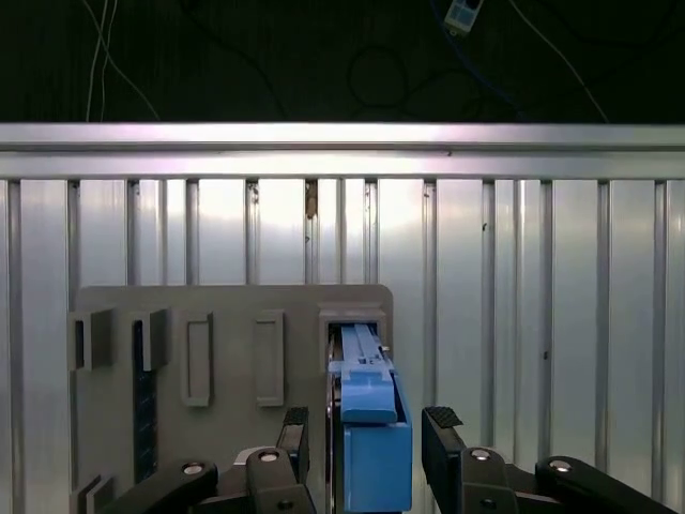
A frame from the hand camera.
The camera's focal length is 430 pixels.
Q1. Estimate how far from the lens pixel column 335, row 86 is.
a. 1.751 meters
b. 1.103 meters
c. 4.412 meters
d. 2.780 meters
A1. b. 1.103 meters

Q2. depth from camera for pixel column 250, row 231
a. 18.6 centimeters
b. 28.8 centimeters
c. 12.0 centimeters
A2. b. 28.8 centimeters

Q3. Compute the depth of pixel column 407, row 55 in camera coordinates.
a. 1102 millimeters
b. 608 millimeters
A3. a. 1102 millimeters

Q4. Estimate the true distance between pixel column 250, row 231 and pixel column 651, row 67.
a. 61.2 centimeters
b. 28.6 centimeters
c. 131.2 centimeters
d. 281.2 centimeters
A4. c. 131.2 centimeters

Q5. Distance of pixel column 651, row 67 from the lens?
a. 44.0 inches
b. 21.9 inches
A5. a. 44.0 inches

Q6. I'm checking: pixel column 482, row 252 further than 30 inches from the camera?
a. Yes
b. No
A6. b. No

